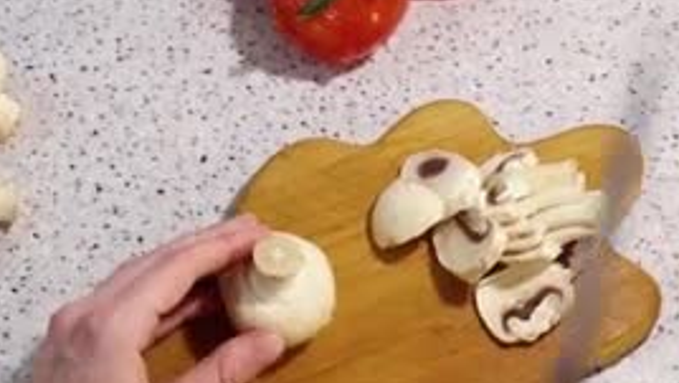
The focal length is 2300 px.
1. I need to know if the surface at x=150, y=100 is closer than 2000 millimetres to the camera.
yes
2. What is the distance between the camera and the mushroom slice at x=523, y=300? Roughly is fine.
40 inches
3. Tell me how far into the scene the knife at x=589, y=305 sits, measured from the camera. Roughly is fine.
38 inches
